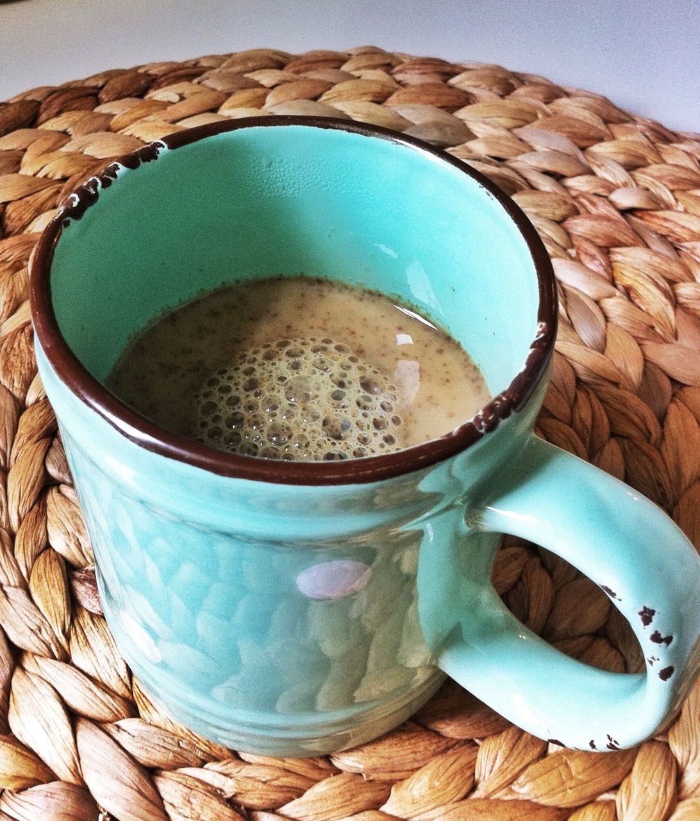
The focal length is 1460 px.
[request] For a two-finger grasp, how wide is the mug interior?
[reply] Around 69 mm
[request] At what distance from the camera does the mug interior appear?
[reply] Around 314 mm
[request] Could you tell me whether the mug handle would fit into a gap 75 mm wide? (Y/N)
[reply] Y
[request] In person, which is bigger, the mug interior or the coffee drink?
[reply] The mug interior
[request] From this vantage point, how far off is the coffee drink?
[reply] Around 304 mm
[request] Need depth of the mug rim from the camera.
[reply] Around 221 mm
